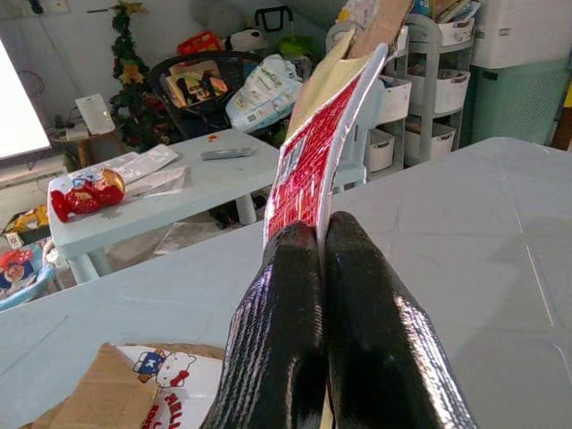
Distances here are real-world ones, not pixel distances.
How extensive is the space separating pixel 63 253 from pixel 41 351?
741 mm

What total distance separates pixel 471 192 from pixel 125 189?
0.954m

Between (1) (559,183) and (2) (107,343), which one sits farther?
(1) (559,183)

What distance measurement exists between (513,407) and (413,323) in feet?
0.587

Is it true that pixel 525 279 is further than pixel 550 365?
Yes

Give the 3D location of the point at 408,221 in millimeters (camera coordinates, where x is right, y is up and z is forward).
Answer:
(121, -13, 348)

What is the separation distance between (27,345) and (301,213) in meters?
0.243

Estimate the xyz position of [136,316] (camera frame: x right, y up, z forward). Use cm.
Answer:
(-10.5, -7.9, 26.4)

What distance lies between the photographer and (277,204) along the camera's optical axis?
147 millimetres

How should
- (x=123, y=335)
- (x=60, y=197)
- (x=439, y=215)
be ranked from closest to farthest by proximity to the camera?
(x=123, y=335)
(x=439, y=215)
(x=60, y=197)

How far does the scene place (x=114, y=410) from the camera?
7.53 inches

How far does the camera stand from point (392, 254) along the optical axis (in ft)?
1.009

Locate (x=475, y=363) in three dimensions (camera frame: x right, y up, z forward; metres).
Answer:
(0.113, -0.091, 0.212)

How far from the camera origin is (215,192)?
1.022 meters

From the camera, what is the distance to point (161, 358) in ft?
0.738

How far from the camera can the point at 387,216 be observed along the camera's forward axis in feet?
1.172

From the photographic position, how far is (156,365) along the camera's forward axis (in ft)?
0.723

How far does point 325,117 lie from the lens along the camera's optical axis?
0.435ft

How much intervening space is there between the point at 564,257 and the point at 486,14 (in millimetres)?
1613

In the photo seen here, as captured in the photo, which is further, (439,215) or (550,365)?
(439,215)

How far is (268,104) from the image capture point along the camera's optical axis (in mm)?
1591

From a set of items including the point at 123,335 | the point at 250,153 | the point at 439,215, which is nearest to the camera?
the point at 123,335

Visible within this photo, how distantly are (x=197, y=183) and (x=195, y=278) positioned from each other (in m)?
0.809
